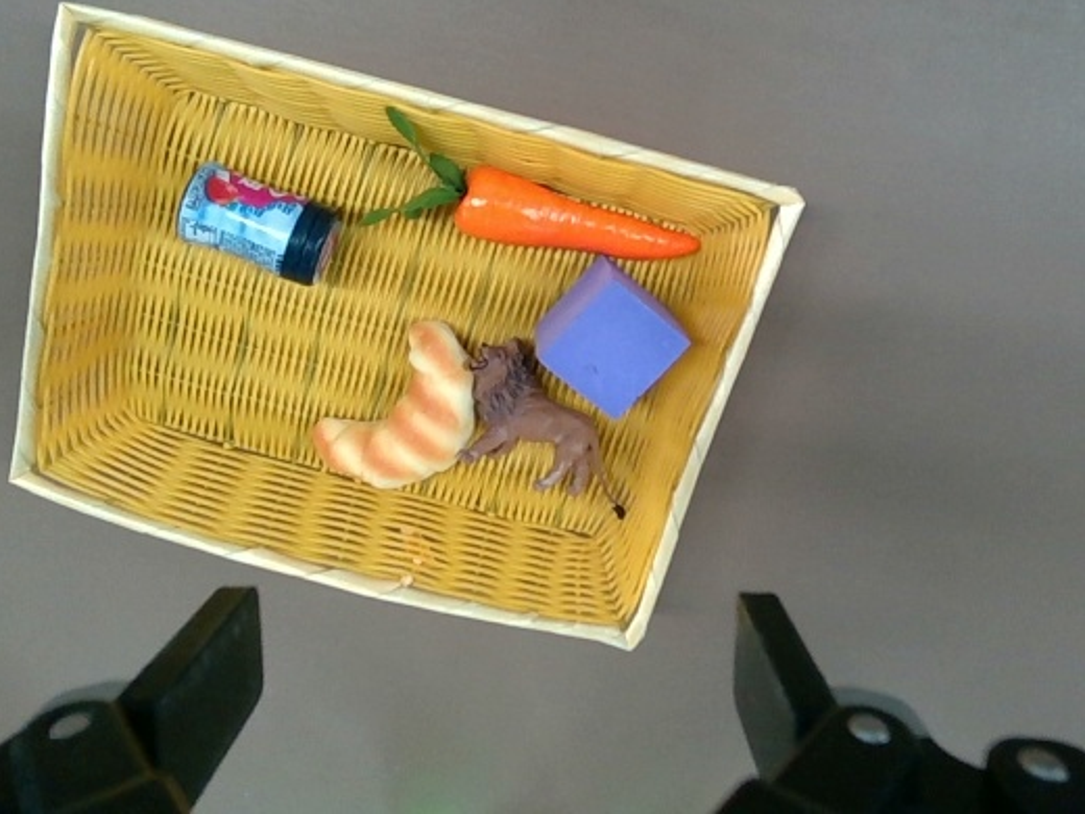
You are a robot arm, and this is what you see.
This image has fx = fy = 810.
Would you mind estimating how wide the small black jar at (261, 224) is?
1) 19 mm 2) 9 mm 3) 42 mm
3) 42 mm
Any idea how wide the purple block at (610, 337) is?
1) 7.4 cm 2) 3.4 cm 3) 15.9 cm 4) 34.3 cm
1) 7.4 cm
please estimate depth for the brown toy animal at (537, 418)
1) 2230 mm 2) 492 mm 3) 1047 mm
2) 492 mm
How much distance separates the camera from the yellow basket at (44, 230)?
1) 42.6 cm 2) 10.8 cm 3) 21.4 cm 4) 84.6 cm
1) 42.6 cm
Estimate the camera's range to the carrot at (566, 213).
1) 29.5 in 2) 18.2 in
2) 18.2 in
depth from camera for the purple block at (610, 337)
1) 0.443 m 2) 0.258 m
1) 0.443 m
